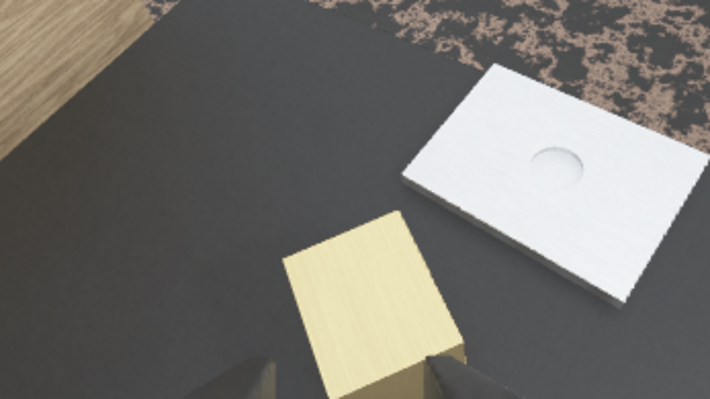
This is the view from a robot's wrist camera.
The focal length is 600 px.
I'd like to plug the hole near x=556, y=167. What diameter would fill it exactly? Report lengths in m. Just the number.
0.028
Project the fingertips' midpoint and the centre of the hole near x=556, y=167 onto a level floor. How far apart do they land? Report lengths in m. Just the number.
0.165
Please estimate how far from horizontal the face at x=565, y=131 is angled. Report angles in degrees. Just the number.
0
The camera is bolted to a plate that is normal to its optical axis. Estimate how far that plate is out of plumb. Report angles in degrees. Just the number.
58
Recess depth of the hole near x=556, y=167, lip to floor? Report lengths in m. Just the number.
0.004
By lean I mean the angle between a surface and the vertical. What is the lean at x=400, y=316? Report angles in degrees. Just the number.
90
